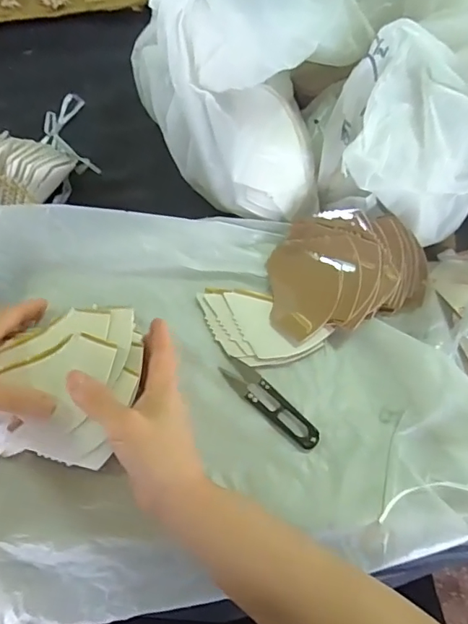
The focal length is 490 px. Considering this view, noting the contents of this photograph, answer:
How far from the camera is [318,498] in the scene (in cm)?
38.2

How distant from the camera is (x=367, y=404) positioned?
0.42m

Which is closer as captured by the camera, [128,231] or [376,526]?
[376,526]

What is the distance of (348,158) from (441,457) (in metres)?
0.26

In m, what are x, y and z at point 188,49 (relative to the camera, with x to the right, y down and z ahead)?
(-0.039, -0.229, 0.425)

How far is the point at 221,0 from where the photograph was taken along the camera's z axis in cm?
39.0

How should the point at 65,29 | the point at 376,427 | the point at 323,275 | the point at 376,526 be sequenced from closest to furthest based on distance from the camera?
the point at 376,526, the point at 376,427, the point at 323,275, the point at 65,29

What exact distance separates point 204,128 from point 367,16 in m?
0.20

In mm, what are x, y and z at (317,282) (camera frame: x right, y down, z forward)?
(78, -28, 458)

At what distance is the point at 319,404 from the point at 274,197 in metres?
0.21

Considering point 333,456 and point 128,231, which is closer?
point 333,456

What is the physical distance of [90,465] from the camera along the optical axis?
37.1cm

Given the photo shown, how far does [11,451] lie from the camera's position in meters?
0.38

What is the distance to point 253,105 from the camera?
46.1 cm

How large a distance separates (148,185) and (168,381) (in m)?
0.33

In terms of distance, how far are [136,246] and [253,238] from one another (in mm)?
120

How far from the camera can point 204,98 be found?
449 millimetres

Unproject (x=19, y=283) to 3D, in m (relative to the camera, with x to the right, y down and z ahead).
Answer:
(-0.204, -0.027, 0.464)

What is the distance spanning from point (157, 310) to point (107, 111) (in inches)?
12.88

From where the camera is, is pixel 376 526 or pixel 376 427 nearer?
pixel 376 526

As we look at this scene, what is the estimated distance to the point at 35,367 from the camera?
1.213ft

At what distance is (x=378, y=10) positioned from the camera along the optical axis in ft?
1.60

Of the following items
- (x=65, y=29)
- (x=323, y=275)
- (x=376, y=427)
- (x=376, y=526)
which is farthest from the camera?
(x=65, y=29)
